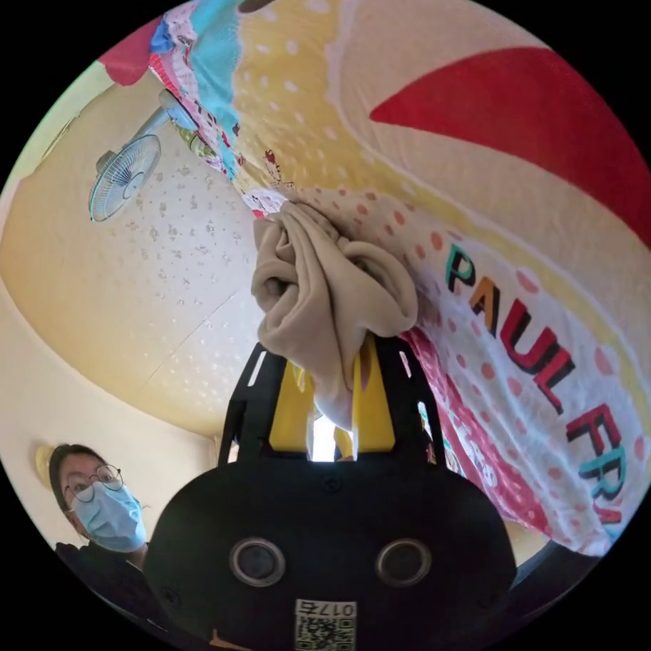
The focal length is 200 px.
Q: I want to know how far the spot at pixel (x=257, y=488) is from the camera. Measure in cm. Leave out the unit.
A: 4.2
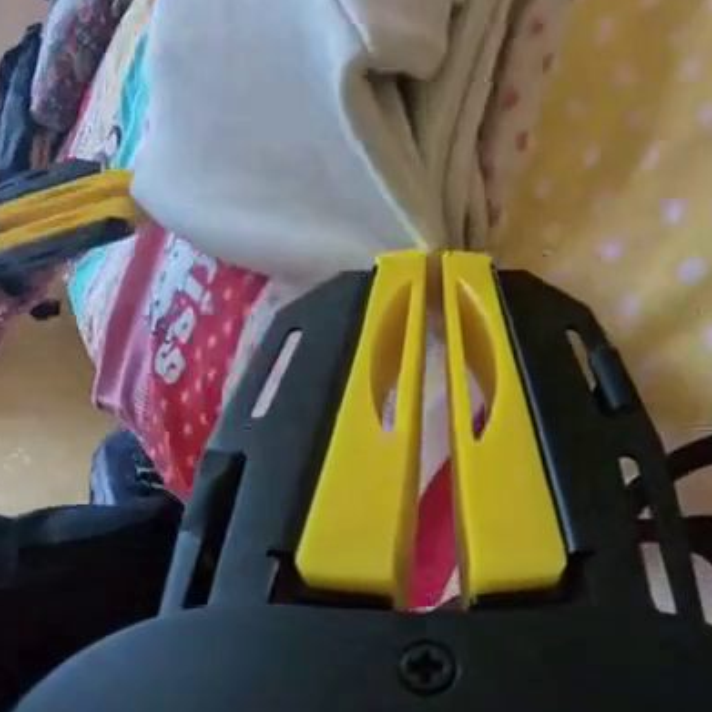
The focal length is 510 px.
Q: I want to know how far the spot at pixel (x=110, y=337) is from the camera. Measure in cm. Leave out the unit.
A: 41.3
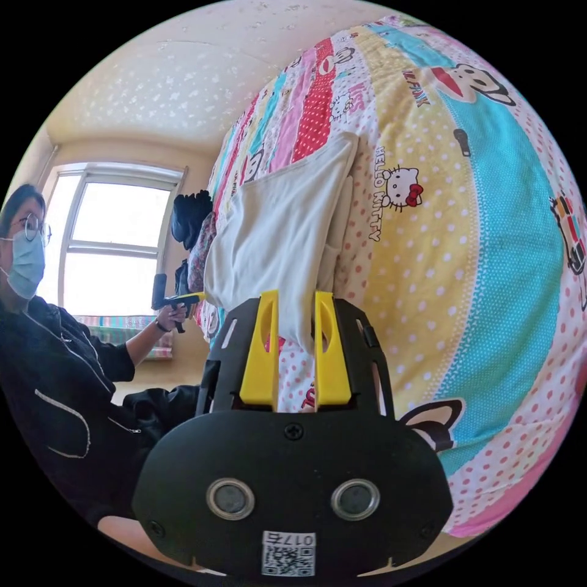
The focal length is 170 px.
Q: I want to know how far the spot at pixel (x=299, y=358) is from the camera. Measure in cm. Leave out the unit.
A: 23.6
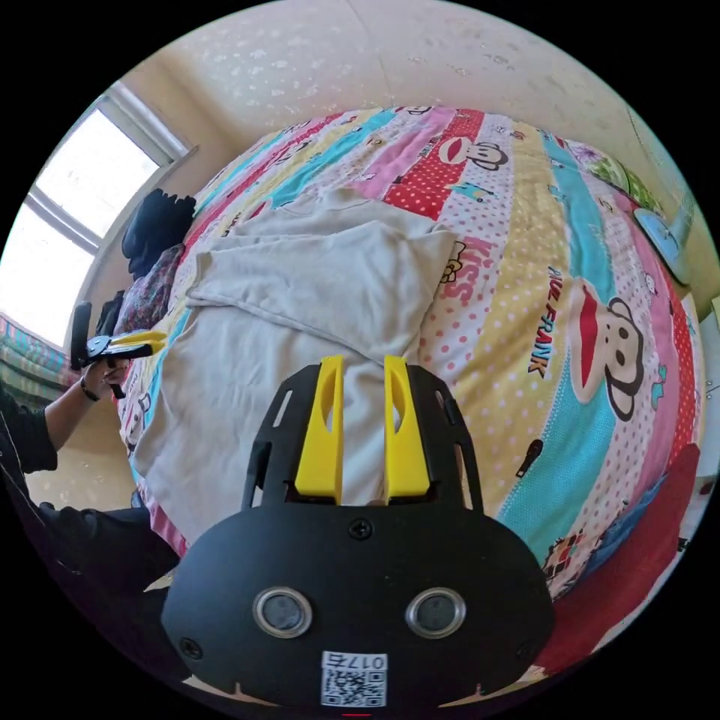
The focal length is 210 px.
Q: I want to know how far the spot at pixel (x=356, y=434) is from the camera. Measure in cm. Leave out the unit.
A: 20.5
